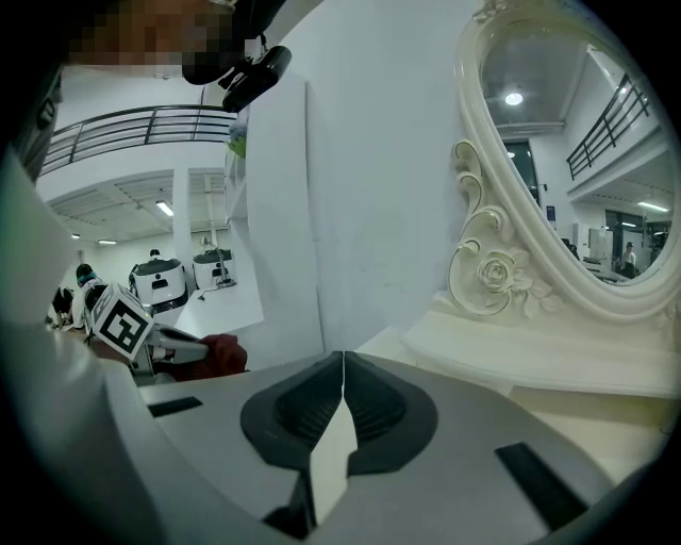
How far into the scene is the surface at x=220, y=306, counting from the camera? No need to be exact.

roughly 71 centimetres

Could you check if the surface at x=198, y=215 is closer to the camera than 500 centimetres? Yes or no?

yes

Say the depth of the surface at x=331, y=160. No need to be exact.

roughly 50 centimetres

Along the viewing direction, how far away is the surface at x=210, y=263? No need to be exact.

roughly 142 centimetres

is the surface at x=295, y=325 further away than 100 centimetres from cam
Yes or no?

no

